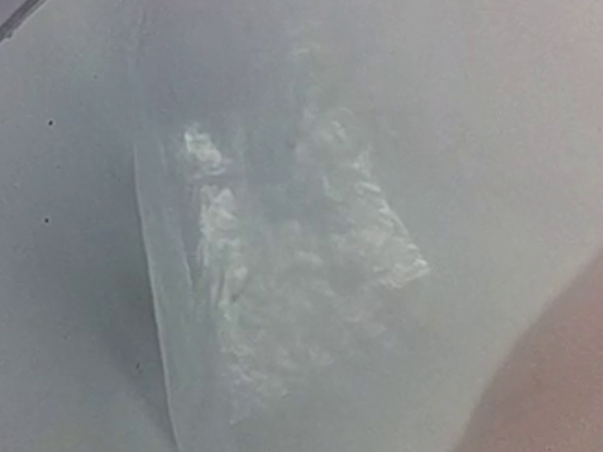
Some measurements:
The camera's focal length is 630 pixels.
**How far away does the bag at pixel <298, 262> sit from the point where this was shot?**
13.1 inches

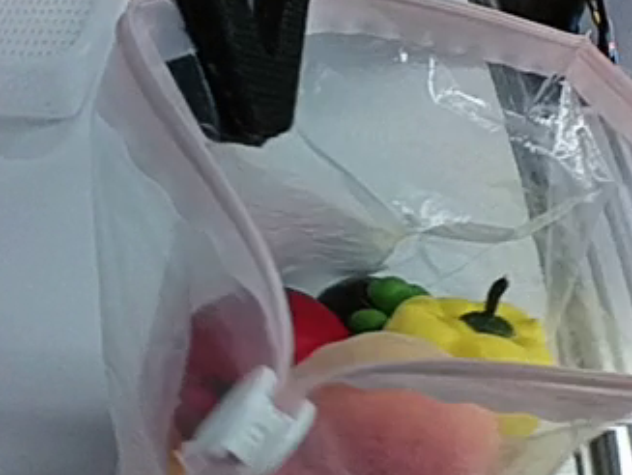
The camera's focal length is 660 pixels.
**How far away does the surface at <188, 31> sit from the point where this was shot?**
4.5 inches

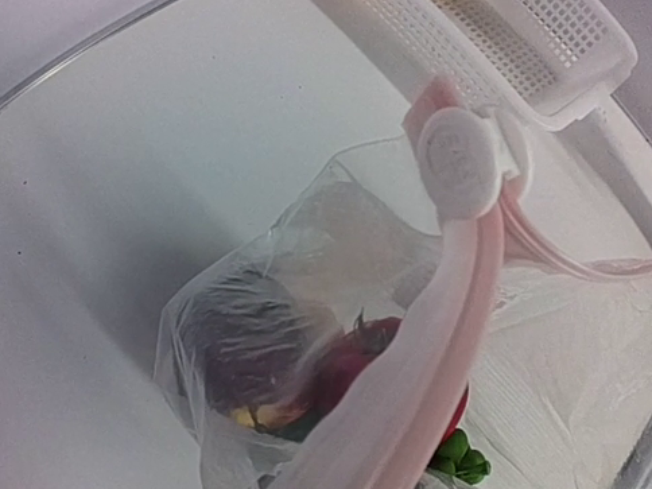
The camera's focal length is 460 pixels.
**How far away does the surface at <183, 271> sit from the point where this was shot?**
13.9 inches

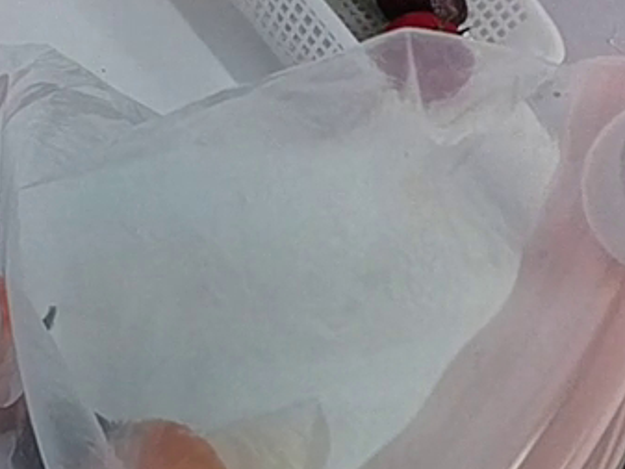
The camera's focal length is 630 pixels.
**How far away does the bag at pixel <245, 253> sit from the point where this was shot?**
15.3 inches

